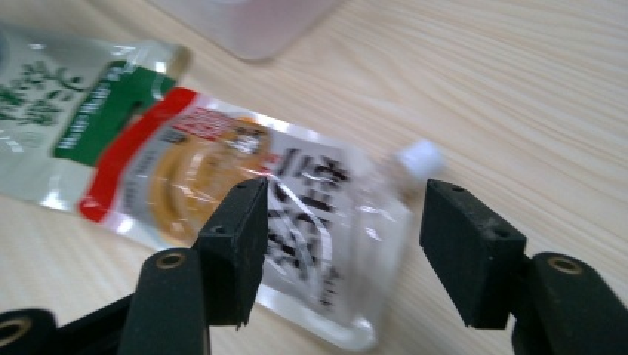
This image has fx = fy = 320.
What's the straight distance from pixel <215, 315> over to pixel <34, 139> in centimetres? 20.0
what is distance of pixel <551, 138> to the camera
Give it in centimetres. 17.1
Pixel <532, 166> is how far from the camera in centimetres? 16.4
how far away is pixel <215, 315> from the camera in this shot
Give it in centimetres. 7.2
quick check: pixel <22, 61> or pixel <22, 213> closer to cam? pixel <22, 213>
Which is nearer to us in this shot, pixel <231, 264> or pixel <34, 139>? pixel <231, 264>
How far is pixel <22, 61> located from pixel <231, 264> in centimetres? 24.8
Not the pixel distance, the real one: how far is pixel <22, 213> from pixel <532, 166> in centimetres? 27.5
